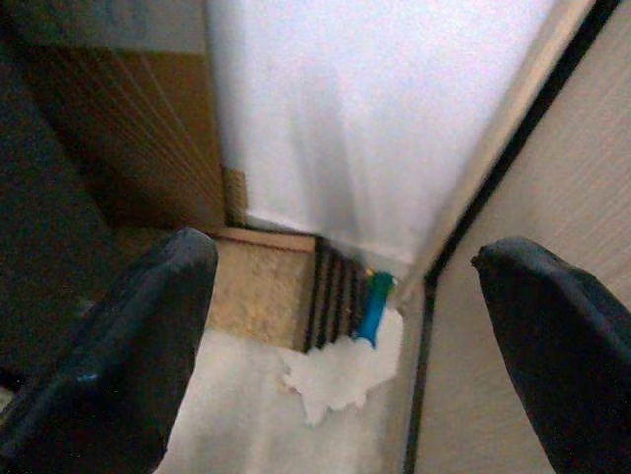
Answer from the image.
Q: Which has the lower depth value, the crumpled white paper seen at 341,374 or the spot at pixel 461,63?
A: The spot at pixel 461,63 is nearer.
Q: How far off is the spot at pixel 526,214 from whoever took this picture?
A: It's roughly 43.8 cm from the lens.
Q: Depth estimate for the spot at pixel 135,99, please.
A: 57.4 cm.
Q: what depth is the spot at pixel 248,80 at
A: Approximately 59.2 cm.
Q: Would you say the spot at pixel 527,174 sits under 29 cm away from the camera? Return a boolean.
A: false
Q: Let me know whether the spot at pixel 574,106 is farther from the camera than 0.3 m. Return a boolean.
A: true
